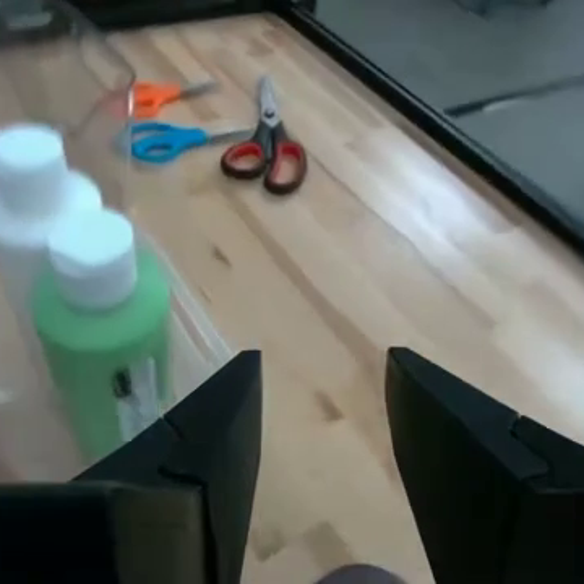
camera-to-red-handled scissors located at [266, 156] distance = 47.6 centimetres
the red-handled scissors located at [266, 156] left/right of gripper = Left
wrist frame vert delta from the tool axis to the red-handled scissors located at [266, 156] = Up by 0.1 centimetres
